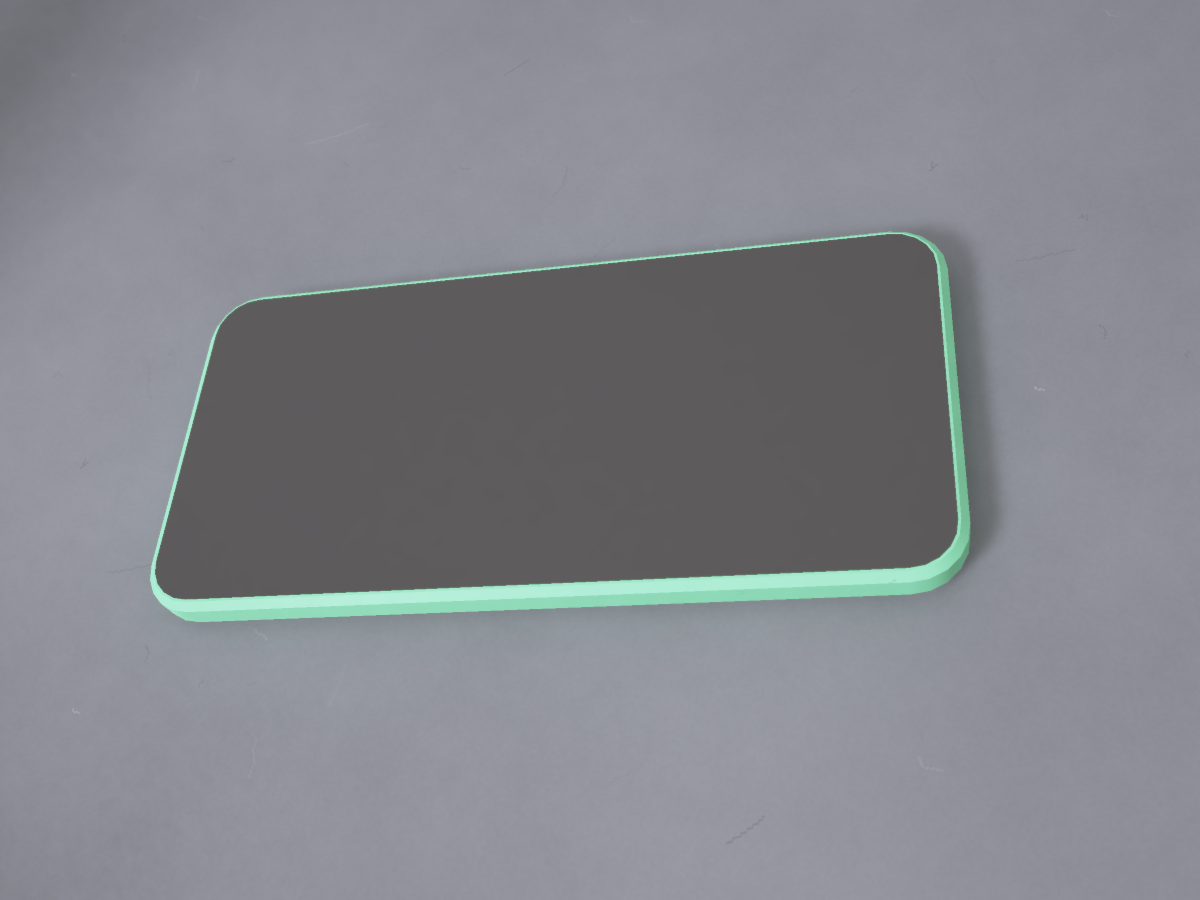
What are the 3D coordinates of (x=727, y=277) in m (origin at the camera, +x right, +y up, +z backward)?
(0.026, 0.035, -0.264)

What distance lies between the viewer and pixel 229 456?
0.890ft

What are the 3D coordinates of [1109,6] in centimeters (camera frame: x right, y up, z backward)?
(11.3, 9.8, -28.7)

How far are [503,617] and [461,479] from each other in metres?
0.03

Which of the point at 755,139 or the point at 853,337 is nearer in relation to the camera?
the point at 853,337

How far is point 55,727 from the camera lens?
10.13 inches

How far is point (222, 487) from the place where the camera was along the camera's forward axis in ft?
0.88

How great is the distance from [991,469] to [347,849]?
13.5cm

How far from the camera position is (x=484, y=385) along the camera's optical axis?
0.27 meters

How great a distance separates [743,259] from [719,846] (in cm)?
11.7

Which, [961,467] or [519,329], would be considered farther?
[519,329]

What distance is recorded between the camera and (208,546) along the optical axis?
0.855 feet

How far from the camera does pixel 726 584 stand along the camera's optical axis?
23.0 cm

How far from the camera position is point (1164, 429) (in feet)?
0.76

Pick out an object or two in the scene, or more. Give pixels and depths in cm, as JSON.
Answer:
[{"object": "phone", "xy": [578, 439], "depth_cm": 25.2}]

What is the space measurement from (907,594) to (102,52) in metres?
0.28

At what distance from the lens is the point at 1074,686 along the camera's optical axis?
21.3 centimetres

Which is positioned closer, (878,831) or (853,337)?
(878,831)
